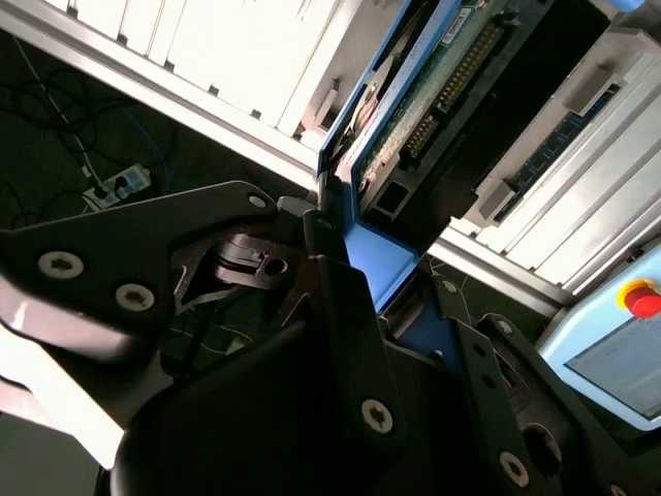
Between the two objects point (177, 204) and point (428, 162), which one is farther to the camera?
point (428, 162)

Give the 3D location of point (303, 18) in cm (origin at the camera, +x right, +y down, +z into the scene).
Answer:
(-2.0, -17.7, 31.5)

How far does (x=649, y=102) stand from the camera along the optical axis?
0.339 metres

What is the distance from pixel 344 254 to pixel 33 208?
1580 millimetres

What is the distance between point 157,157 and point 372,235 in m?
1.276

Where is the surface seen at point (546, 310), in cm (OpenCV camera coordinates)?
(24.5, 7.3, 45.6)

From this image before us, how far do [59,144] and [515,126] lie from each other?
144.9cm

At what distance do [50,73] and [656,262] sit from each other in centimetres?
141.6

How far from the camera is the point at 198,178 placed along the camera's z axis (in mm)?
1284

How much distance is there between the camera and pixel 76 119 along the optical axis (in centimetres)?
119.6

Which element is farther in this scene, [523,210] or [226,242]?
[523,210]

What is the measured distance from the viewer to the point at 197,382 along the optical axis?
0.065 meters

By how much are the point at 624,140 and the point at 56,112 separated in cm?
137.8

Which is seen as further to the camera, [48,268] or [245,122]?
[245,122]

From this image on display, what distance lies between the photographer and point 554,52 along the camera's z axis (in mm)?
97

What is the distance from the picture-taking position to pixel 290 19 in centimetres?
31.6

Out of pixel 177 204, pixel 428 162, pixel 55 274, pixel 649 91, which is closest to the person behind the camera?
pixel 55 274

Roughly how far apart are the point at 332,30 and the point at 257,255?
0.884 feet

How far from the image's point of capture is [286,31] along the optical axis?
1.051ft

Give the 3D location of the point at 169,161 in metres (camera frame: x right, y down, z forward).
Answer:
(-0.492, -0.260, 1.258)

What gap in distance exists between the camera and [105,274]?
0.228ft

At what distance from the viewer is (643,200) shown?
1.260ft

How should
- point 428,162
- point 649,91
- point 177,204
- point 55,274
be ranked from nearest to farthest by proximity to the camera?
1. point 55,274
2. point 177,204
3. point 428,162
4. point 649,91
